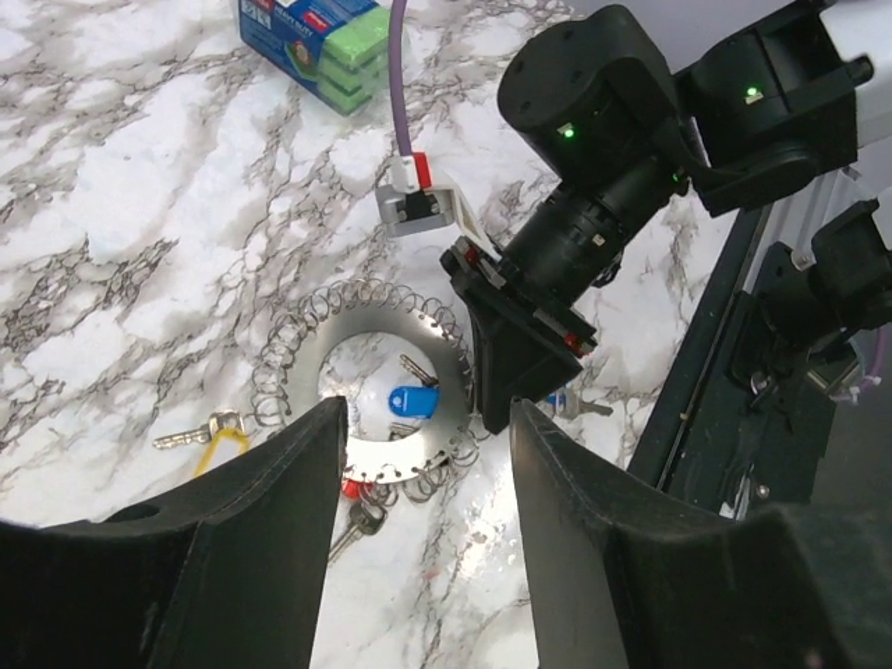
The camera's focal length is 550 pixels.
> Zoomed in at the top of this image and scrolling down, which of the bare silver key located at (364,523) or the blue-and-green sponge pack located at (329,42) comes into view first?
The blue-and-green sponge pack.
> If someone crossed the bare silver key located at (364,523) over to the gripper's opposite side, would it move right or left as seen by the camera?
Right.
